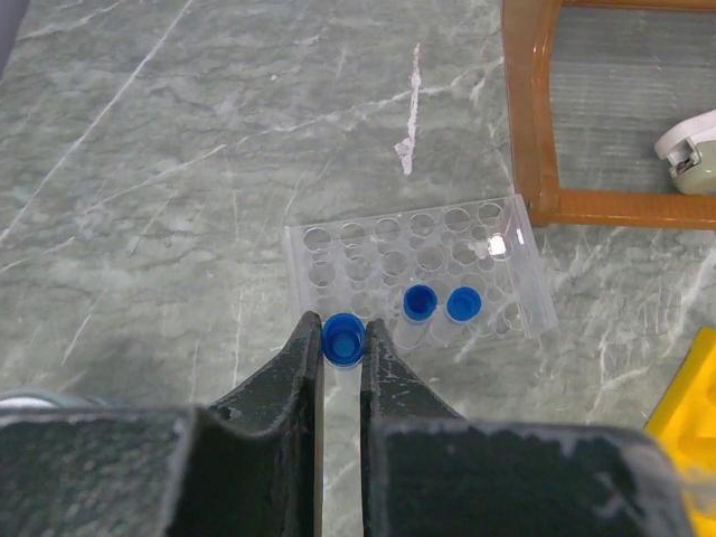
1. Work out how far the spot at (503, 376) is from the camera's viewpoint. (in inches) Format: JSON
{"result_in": 10.5}
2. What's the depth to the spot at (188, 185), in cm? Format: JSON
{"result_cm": 30.5}
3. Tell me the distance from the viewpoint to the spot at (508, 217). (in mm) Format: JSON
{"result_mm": 295}
